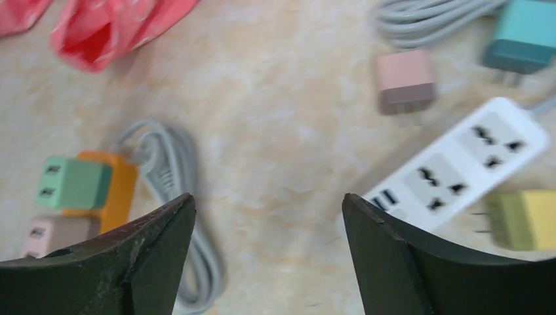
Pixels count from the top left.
is the teal plug @ (520, 52) on the left or right of the robot's hand in this shot? right
which direction does the yellow plug @ (522, 212) have to move sideways to be centered in the pic? left
In the direction the gripper is pointing, would moving 6 inches leave the fingertips short of the teal plug @ (520, 52)? no
The teal plug @ (520, 52) is the goal: which vertical direction on screen gets the yellow plug @ (522, 212) there? up
